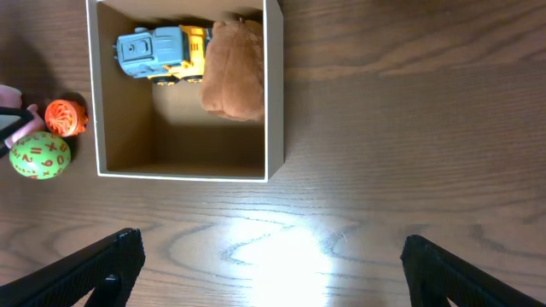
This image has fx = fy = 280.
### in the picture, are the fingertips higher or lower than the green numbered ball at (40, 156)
lower

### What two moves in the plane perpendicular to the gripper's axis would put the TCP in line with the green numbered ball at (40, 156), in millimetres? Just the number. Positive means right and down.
-308, 85

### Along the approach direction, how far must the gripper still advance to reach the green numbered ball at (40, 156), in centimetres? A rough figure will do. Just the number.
26

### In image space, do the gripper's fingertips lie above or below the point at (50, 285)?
above

